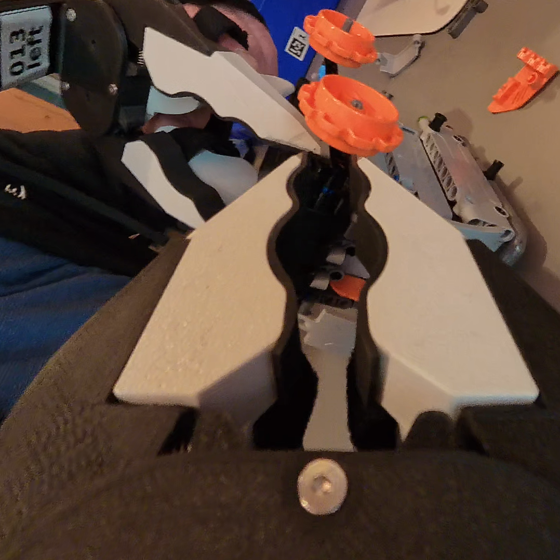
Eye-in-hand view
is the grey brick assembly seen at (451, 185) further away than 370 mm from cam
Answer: No
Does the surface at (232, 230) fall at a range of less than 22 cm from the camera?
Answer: Yes
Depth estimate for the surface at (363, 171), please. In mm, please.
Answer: Approximately 114 mm.
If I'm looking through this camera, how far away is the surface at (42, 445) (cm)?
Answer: It's about 6.7 cm away.
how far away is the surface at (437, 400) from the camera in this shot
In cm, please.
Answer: Approximately 6.7 cm.
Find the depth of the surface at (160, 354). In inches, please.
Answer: Approximately 3.0 in.
